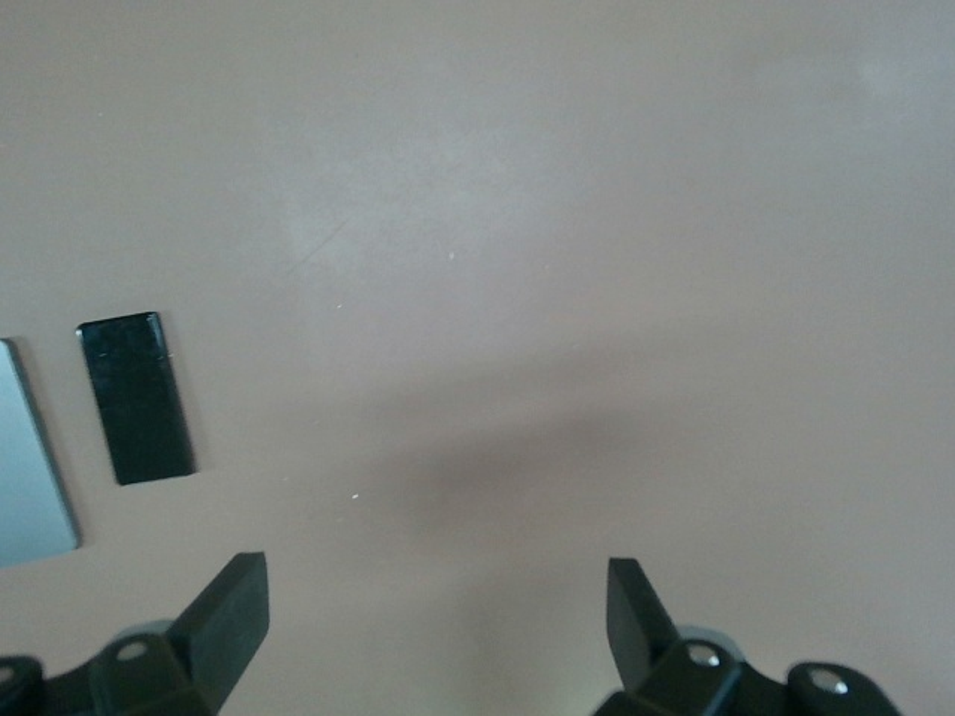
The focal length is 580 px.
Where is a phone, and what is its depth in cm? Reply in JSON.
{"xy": [124, 349], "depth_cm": 52.7}
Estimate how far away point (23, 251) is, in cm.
51.6
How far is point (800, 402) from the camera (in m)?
0.57
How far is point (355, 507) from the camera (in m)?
0.57
